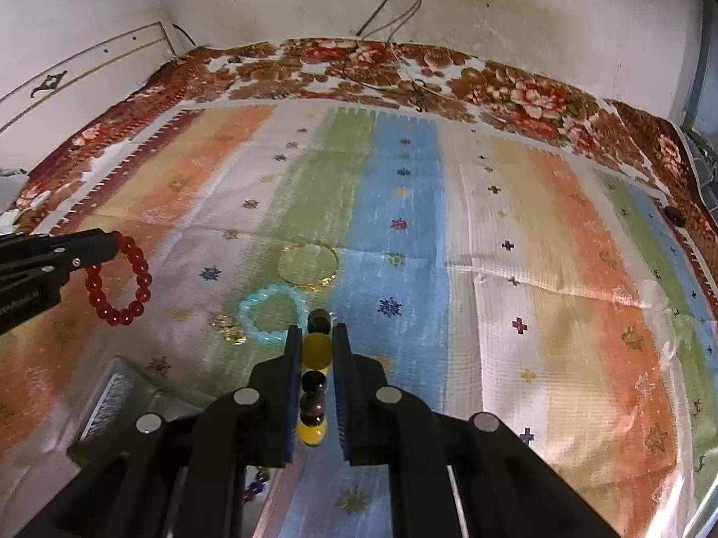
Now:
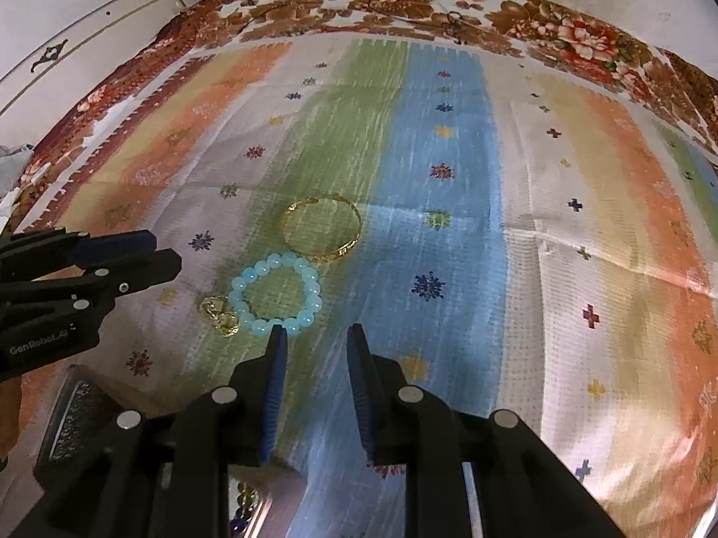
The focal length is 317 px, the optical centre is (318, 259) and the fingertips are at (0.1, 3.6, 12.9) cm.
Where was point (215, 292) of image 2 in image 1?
[224, 312]
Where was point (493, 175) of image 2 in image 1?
[439, 226]
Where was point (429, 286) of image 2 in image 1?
[390, 307]
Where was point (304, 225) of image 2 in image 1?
[293, 263]
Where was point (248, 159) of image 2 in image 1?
[245, 210]
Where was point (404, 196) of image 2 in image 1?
[371, 242]
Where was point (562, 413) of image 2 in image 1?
[500, 392]
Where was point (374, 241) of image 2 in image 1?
[348, 276]
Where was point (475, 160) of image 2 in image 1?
[426, 215]
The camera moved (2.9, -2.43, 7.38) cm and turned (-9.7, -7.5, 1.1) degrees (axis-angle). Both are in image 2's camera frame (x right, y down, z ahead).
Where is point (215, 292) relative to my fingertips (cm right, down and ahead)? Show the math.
In image 1: (224, 312)
Lens distortion: small
With the camera's turn undone = (224, 312) rotated by (9.7, 7.5, -1.1) degrees = (269, 258)
Disparity in x = 269 - 215 = 54 px
Pixels from centre = 269 - 318 = -49 px
Depth = (focal length * move right - pixels from centre * move ahead) / disparity = (317 * 2.9 - (-49) * 7.38) / 54 = (919.3 - (-361.62)) / 54 = 1280.92 / 54 = 23.7 cm
Right of the camera ≈ -8.0 cm
Down from the camera ≈ 2.6 cm
Offset = (right, down, depth) - fingertips = (-8.0, 2.6, 23.7) - (0.1, 3.6, 12.9) = (-8.1, -1.0, 10.8) cm
Between the fingers? no
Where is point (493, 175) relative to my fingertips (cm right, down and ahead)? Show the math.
In image 1: (439, 226)
Lens distortion: too large to triangulate
Depth ≈ 25.4 cm
Right of the camera ≈ 16.1 cm
Down from the camera ≈ -7.7 cm
Offset = (right, down, depth) - fingertips = (16.1, -7.7, 25.4) - (0.1, 3.6, 12.9) = (16.0, -11.3, 12.5) cm
Between the fingers? no
